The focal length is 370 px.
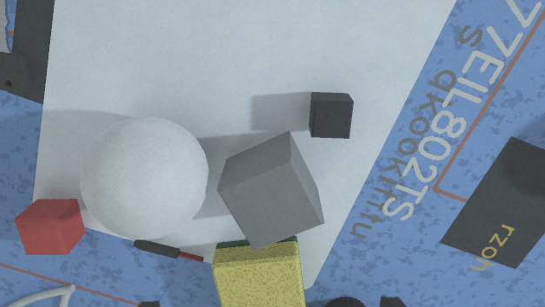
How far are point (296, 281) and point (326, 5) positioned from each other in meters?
0.17

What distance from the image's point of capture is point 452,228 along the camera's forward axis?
253mm

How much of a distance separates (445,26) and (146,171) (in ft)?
0.57

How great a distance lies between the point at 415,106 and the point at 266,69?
0.09 m

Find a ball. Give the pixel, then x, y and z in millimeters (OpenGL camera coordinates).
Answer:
(144,178), at (-59, -11, -172)

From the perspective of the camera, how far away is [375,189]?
24.3 centimetres

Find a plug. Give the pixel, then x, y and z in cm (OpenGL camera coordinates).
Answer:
(165,250), at (-7.4, -6.7, -25.6)

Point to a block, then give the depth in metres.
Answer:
(330, 114), 0.201 metres

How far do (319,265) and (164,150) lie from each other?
14.8 centimetres

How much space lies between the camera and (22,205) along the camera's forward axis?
0.825ft

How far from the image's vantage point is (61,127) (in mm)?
229

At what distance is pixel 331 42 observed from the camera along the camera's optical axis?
0.679 ft

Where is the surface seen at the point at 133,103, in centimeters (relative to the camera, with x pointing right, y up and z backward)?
(-8.3, 3.0, -22.2)

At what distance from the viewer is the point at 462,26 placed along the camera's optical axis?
0.20 metres

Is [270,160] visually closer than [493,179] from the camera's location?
Yes

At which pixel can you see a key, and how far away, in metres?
[8,59], 0.210 metres

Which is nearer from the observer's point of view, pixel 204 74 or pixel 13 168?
pixel 204 74

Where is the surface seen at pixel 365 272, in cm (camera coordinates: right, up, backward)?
(6.7, -8.6, -26.9)

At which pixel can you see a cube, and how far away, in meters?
(271, 192), 0.195 meters

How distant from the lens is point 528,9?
0.20 m

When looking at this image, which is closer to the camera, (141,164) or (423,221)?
(141,164)

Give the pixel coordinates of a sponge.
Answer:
(259, 276)

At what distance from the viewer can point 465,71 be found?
212 mm
